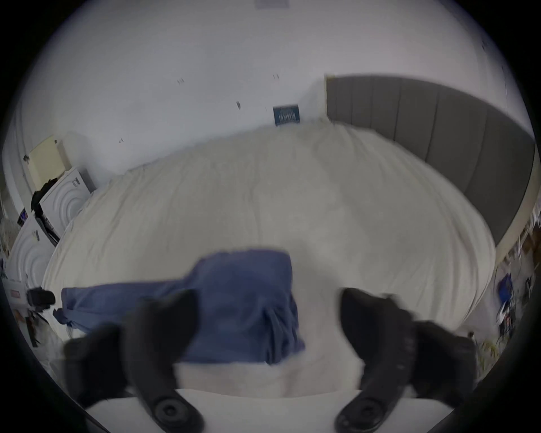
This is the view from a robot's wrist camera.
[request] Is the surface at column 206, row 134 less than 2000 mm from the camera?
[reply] Yep
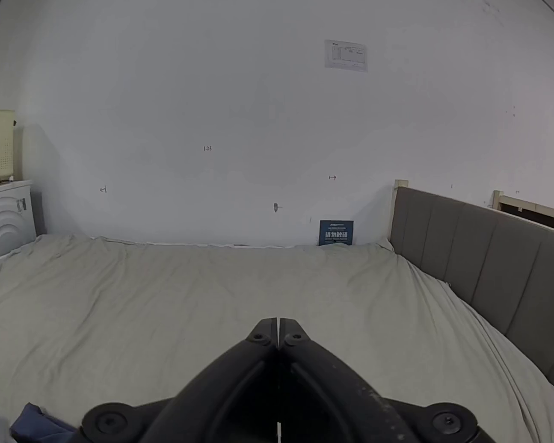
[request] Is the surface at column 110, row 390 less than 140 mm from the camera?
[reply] Nope
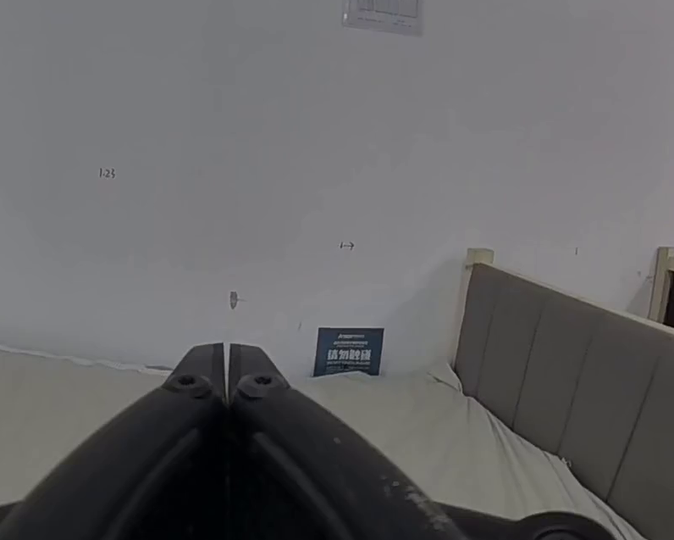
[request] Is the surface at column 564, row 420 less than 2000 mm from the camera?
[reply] Yep
